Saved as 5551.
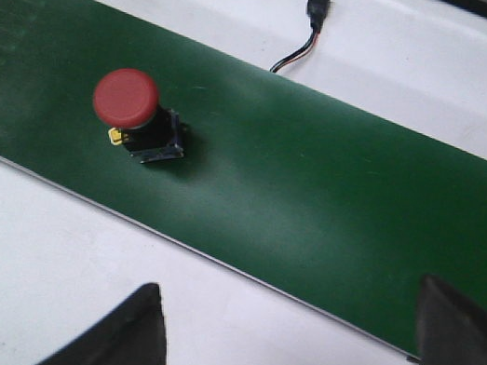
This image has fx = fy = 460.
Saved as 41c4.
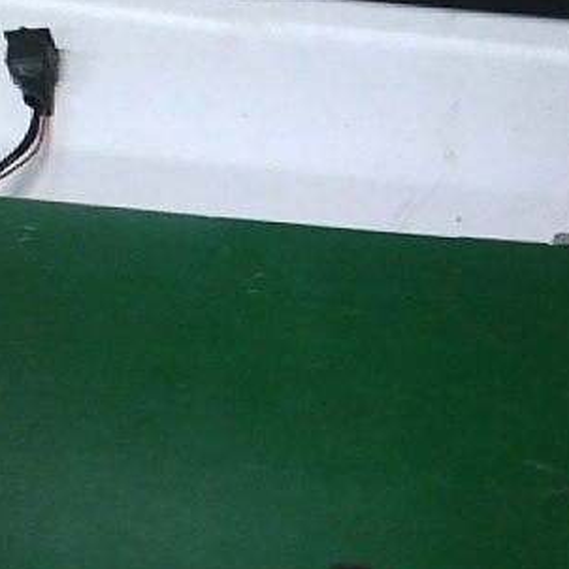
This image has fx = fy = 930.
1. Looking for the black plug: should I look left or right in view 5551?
right
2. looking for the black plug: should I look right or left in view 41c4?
left
